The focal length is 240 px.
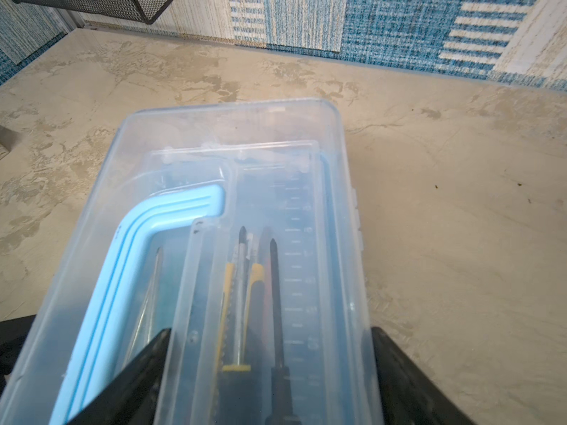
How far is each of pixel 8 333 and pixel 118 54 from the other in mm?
476

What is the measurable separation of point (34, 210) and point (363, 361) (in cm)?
39.6

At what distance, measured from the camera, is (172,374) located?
90 mm

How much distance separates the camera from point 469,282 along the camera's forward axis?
8.38 inches

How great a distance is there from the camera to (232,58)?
398 mm

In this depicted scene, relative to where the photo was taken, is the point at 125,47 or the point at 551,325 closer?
the point at 551,325

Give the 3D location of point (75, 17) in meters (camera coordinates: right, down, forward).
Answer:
(-0.481, -0.424, 0.521)

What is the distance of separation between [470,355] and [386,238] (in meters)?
0.099

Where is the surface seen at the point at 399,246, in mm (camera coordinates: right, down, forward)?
(107, 30, 231)

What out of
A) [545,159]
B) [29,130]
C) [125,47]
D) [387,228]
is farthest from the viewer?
[125,47]

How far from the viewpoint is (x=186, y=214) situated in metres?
0.127

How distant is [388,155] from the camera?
280mm

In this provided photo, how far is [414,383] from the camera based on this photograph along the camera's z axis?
0.229 feet

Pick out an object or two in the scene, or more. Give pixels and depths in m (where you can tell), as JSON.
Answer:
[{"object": "handle", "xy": [139, 265], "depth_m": 0.114}, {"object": "yellow utility knife", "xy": [228, 312]}]

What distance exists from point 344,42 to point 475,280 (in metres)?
0.356

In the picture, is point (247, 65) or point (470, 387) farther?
point (247, 65)

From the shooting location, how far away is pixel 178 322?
0.108m

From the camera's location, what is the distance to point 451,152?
0.905 feet
